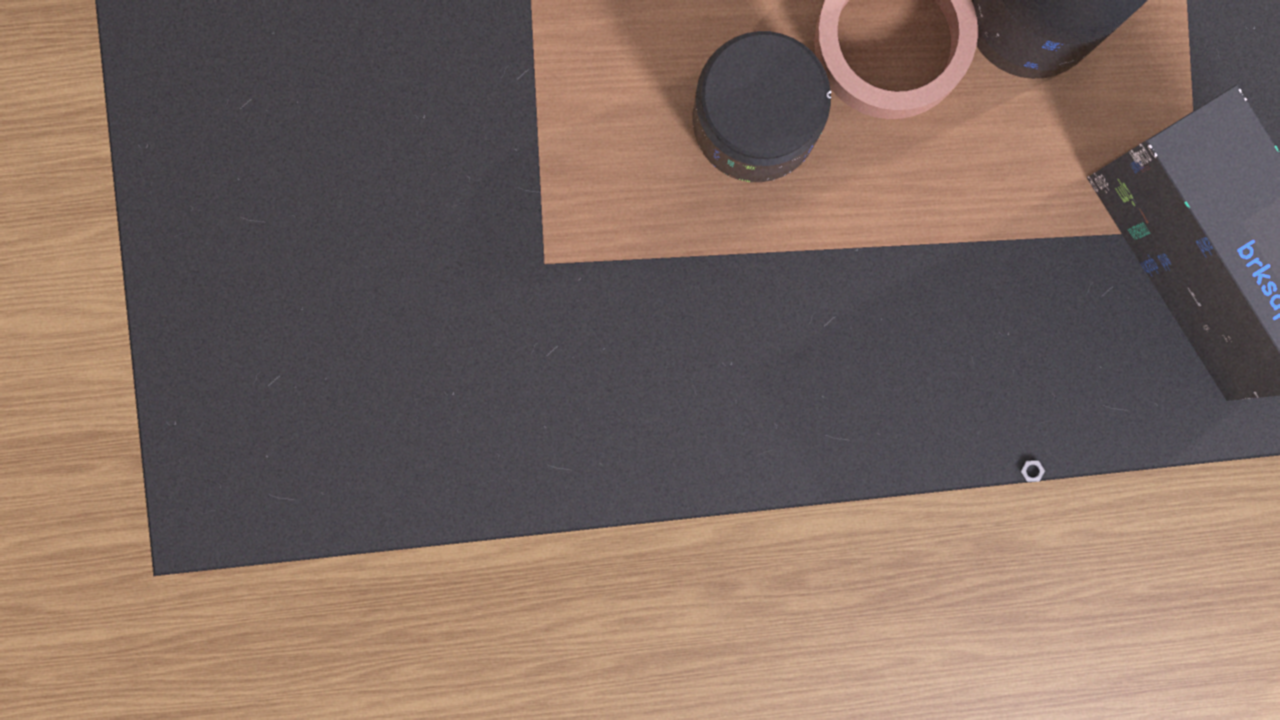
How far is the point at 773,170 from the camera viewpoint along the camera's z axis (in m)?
1.775

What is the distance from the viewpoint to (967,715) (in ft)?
8.953

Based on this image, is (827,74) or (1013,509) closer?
(827,74)

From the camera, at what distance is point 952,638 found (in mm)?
2731

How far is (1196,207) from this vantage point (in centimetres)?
163.0

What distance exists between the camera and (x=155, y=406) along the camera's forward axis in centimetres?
184.5

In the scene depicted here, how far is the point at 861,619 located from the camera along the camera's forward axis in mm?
2732

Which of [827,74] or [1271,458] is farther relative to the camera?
[1271,458]

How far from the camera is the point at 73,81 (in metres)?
2.749

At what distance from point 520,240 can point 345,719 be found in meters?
0.993

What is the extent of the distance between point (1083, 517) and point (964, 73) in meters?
1.010

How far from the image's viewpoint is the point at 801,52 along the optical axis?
5.649 feet

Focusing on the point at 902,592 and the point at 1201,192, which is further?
the point at 902,592

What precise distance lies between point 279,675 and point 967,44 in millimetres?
1180

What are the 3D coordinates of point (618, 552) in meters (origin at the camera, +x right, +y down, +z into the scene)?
(-0.020, 0.181, 2.734)

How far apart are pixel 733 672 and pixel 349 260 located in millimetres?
990

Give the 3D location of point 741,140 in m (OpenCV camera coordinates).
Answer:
(0.060, -0.130, 1.720)
